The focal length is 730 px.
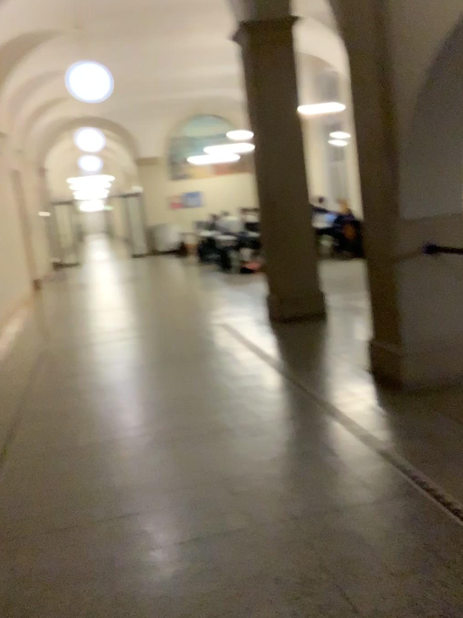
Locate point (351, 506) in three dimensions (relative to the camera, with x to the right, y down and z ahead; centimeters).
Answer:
(54, 89, 327)

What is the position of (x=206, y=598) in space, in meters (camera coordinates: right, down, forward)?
(-0.09, 1.05, 2.66)

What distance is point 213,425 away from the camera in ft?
15.4

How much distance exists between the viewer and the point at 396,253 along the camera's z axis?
15.9ft

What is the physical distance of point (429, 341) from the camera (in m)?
4.90

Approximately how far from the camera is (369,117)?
4932 mm

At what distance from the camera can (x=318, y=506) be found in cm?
332

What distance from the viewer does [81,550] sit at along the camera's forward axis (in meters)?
3.15

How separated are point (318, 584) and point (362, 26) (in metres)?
3.66

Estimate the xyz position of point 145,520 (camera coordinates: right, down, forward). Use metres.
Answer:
(-0.40, 0.98, 3.39)

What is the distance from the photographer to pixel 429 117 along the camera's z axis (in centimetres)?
447

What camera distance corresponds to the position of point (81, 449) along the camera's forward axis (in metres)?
4.49

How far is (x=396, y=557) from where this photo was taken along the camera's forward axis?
9.11 feet
